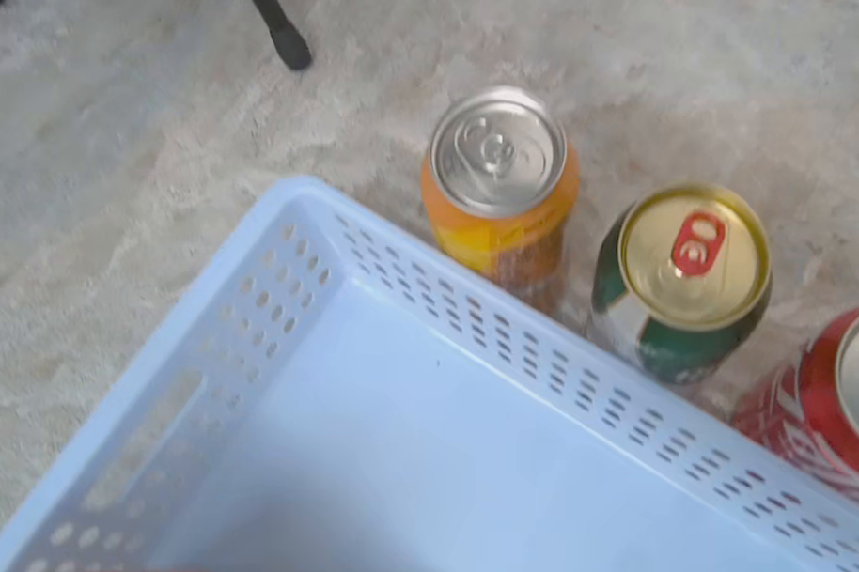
Q: Find the dark green-and-white can. Give the pixel, then the depth in m. It may not be in the frame, in which case answer "skip".
A: (682,286), 0.230 m
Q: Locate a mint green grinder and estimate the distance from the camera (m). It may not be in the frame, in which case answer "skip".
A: skip
